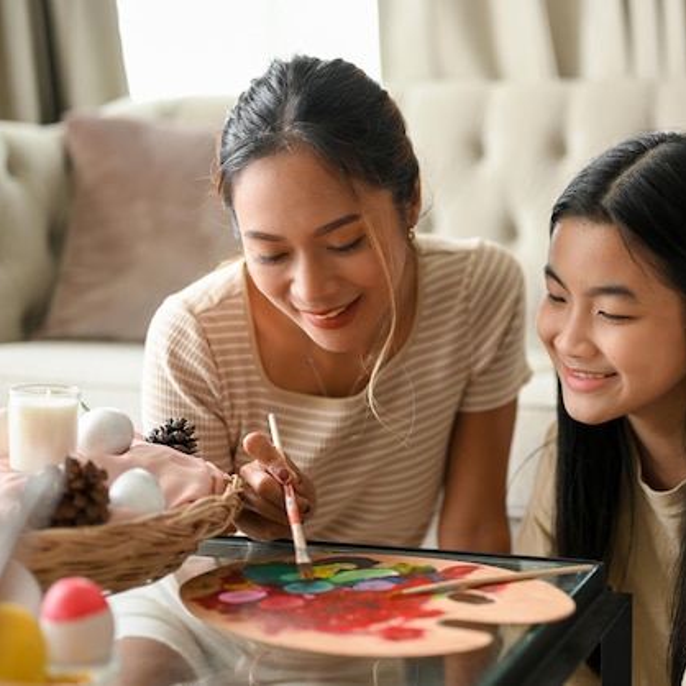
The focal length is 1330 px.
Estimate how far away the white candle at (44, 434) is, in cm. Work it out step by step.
Edges: (36, 384), (36, 472)
True size: about 6.7 cm
Size in the image = 472 - 384 = 88 px
Distance from the camera = focal length * true size / size in the image = 1330 * 6.7 / 88 = 101.3 cm
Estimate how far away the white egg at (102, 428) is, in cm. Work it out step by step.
Edges: (77, 431), (134, 431)
True size: about 4.5 cm
Size in the image = 134 - 77 = 57 px
Distance from the camera = focal length * true size / size in the image = 1330 * 4.5 / 57 = 105.0 cm
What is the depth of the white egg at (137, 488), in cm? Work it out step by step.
Edges: (108, 493), (163, 494)
True size: about 4.0 cm
Size in the image = sqrt((163 - 108)^2 + (494 - 493)^2) = 55 px
Distance from the camera = focal length * true size / size in the image = 1330 * 4.0 / 55 = 96.7 cm
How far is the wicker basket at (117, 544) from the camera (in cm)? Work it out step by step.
Edges: (22, 563), (240, 503)
True size: about 15.8 cm
Size in the image = sqrt((240 - 22)^2 + (563 - 503)^2) = 226 px
Distance from the camera = focal length * true size / size in the image = 1330 * 15.8 / 226 = 93.0 cm
